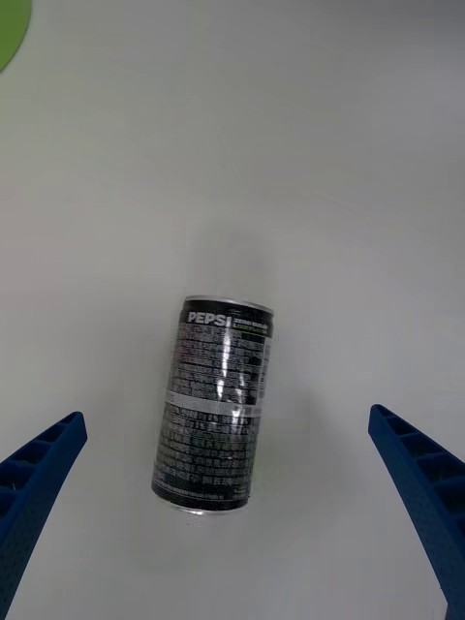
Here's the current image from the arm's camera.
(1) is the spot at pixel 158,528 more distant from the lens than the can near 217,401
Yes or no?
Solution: Yes
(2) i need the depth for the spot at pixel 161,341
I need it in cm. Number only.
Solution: 24.1
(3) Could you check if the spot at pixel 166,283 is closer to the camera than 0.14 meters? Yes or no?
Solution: No
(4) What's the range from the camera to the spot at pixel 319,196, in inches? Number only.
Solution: 9.4
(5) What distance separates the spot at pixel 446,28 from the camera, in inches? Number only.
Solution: 9.5
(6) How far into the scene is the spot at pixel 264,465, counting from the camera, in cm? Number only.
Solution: 22.2
